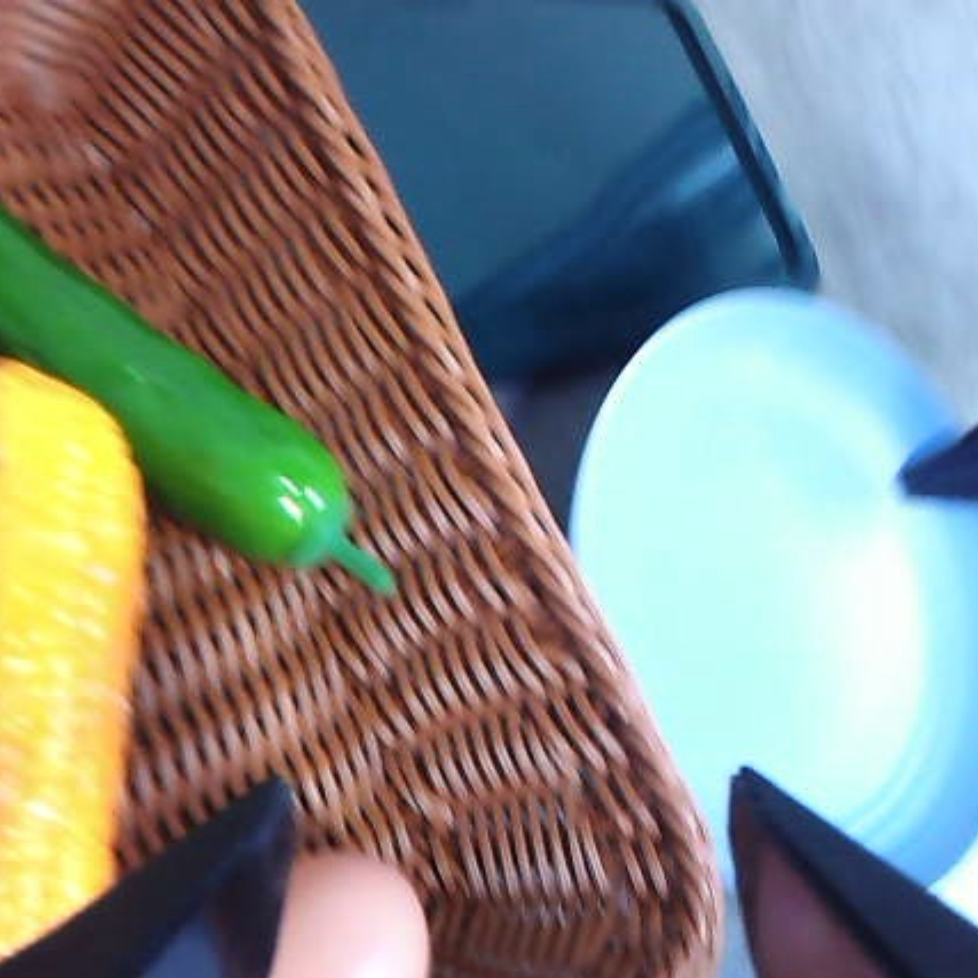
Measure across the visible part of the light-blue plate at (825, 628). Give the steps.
Real size ≈ 21.9 cm
Edges: (685, 313), (944, 872)
Apparent size = √((944 - 685)² + (872 - 313)²) = 616 px
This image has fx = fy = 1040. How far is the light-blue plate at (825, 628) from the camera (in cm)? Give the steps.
Distance = focal length × real size / apparent size = 1040 × 21.9 / 616 = 37.0 cm
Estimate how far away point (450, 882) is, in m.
0.26
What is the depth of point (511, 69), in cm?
39.1
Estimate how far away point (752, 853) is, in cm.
11.3
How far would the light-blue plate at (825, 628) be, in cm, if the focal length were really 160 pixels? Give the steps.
Distance = focal length × real size / apparent size = 160 × 21.9 / 616 = 5.7 cm
